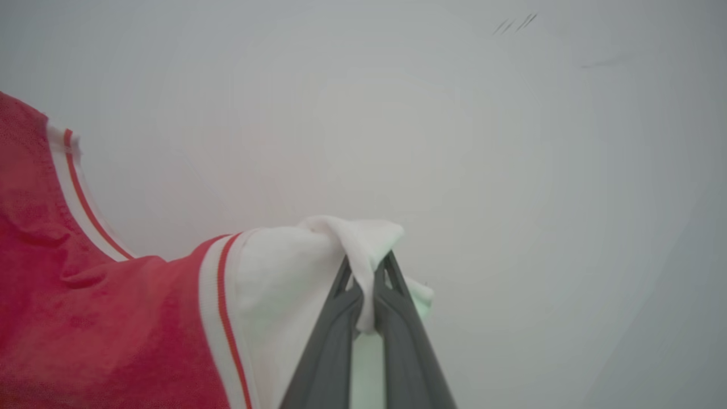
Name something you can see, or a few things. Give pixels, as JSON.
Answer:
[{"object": "garment", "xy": [86, 318]}]

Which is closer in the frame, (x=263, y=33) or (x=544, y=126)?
(x=544, y=126)

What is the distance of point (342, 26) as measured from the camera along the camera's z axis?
0.317 metres

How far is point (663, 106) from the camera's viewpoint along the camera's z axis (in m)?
0.274

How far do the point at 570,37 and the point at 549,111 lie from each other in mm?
76

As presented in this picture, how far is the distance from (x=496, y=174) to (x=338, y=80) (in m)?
0.209

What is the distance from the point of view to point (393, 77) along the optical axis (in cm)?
31.3

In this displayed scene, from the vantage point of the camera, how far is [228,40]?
337 mm

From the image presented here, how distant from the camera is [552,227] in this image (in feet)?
1.004

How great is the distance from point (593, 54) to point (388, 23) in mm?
218

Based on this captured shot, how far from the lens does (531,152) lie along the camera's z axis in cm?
30.0

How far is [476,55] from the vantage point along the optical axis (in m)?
0.299

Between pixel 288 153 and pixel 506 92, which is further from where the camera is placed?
pixel 288 153

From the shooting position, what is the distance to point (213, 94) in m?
0.349

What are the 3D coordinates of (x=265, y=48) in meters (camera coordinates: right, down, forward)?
(-0.119, -0.214, 0.332)

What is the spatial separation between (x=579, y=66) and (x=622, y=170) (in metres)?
0.117

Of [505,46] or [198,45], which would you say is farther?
[198,45]

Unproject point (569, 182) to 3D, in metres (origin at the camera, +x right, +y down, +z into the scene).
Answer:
(0.221, -0.047, 0.297)
